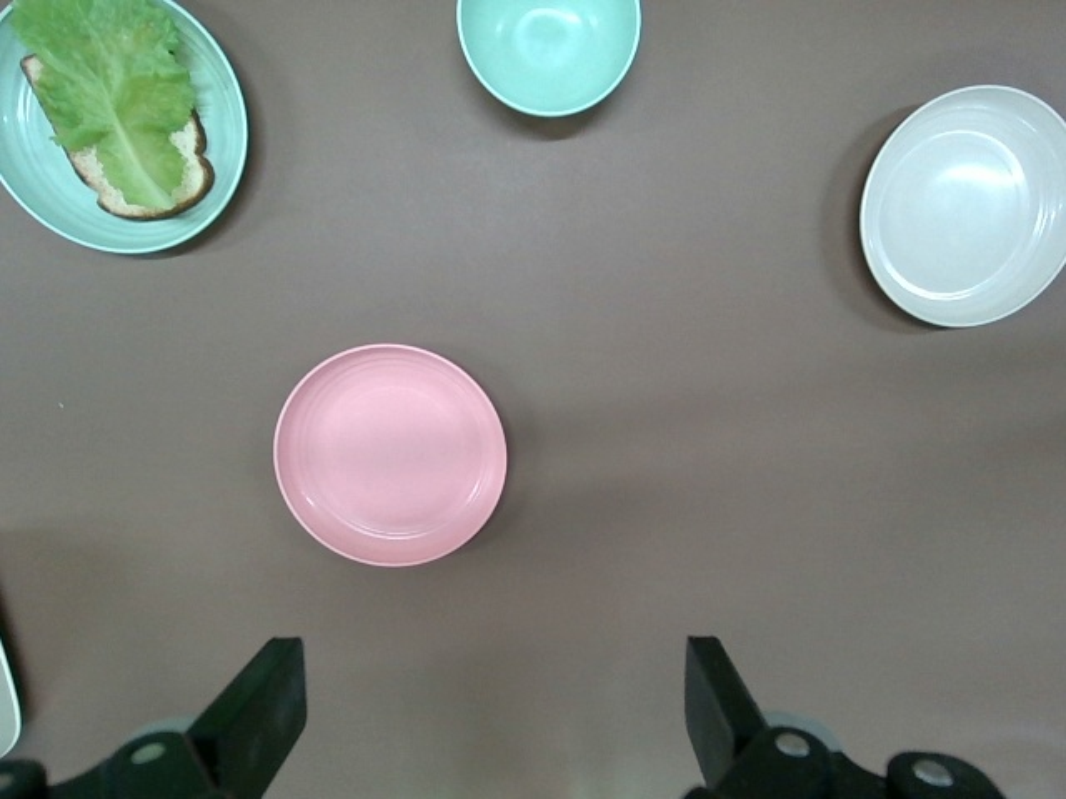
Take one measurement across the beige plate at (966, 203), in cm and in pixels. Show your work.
Actual size ~ 19.5 cm
Edges: (961, 89), (961, 327)
Size in the image = 327 - 89 = 238 px
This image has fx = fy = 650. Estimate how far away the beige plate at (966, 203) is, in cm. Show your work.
Depth = focal length * actual size / size in the image = 650 * 19.5 / 238 = 53.3 cm
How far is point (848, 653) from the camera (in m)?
0.639
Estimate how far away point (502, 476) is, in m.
0.561
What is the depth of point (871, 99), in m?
0.538
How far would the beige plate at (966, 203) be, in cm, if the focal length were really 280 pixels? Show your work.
Depth = focal length * actual size / size in the image = 280 * 19.5 / 238 = 22.9 cm
